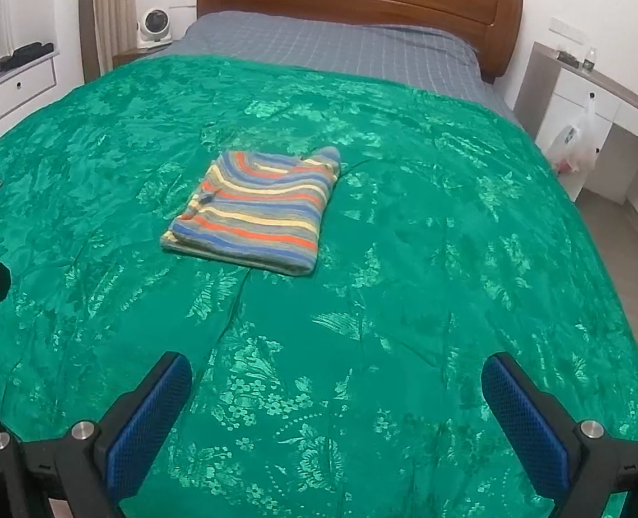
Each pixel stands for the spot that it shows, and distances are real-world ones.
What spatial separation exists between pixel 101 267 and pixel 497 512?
49.1 centimetres

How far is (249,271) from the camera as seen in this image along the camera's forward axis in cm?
37.6

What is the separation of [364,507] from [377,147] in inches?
23.08

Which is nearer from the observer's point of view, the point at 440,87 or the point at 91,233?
the point at 91,233

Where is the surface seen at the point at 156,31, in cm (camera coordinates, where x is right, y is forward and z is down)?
(-104.1, 161.4, -140.5)

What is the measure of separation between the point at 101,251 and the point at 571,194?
208.1 cm

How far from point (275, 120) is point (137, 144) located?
291mm

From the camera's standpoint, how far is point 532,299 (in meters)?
0.38

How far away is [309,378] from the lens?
294 mm

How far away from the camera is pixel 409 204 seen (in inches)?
19.63

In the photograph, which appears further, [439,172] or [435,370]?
[439,172]

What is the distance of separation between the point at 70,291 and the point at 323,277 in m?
0.30

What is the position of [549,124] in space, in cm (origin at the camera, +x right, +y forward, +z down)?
(113.3, 131.3, -66.1)

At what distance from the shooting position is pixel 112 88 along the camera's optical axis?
2.659 feet

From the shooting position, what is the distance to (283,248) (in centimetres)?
39.9

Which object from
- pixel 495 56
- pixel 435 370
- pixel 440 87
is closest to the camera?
pixel 435 370

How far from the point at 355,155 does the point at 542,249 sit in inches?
14.21

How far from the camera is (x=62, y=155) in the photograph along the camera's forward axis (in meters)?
0.53

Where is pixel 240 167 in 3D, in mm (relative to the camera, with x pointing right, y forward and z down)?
(-125, 521, -145)

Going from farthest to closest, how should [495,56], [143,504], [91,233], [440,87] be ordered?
1. [495,56]
2. [440,87]
3. [91,233]
4. [143,504]

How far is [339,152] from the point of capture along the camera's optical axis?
59.5 centimetres

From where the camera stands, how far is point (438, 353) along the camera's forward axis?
32.3 cm

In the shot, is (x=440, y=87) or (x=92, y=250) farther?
(x=440, y=87)
